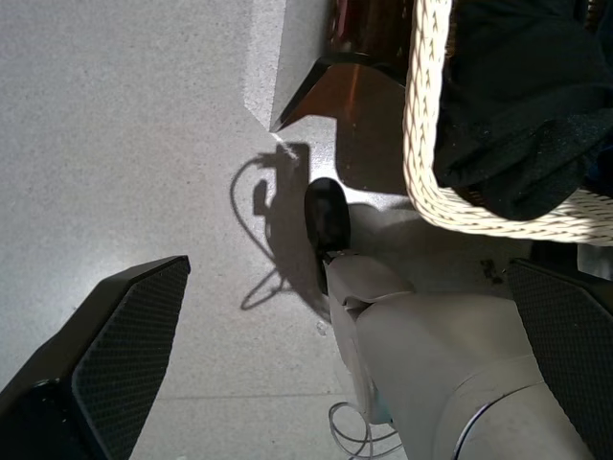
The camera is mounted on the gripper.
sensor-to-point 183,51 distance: 57.0cm.
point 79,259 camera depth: 60.5cm.
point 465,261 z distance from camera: 61.0cm.
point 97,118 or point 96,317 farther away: Point 97,118.
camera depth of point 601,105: 20.7cm.
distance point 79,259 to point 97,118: 22.7cm.
